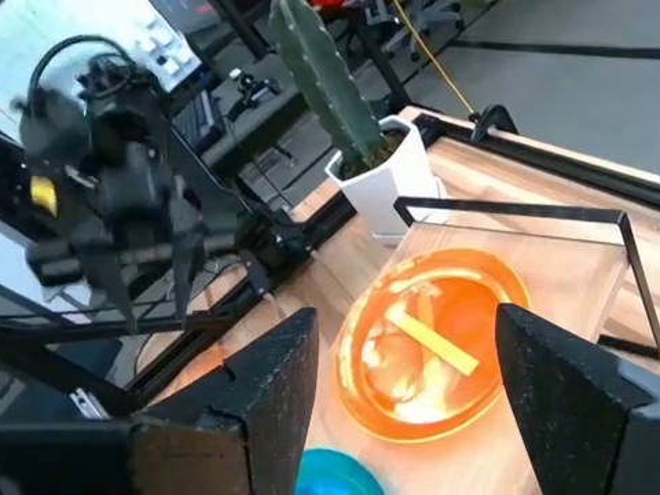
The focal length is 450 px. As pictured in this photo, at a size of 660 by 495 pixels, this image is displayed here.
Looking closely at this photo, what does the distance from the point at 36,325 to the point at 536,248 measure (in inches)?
27.92

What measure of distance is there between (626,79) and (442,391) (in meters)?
2.249

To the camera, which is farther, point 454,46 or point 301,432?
point 454,46

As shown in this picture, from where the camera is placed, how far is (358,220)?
0.777 metres

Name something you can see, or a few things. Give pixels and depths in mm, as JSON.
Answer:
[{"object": "orange plate", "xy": [468, 314], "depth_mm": 326}]

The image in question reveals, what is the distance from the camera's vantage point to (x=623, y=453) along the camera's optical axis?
5.7 cm

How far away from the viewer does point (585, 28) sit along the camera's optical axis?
2.399 meters

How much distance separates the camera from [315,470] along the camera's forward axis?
30.7 centimetres

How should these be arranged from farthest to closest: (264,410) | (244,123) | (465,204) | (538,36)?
(538,36)
(244,123)
(465,204)
(264,410)

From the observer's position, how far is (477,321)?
31.7 centimetres

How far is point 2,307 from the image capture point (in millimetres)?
1895

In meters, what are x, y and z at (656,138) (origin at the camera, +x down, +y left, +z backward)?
(-0.425, -1.266, -1.621)

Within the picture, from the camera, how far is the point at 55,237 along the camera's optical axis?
0.422 metres

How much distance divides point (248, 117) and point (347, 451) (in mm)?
904

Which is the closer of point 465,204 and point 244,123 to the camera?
point 465,204

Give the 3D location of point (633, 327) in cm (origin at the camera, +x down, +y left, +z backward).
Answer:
(7.4, -27.8, -38.6)

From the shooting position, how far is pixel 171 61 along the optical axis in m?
3.114

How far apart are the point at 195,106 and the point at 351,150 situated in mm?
905
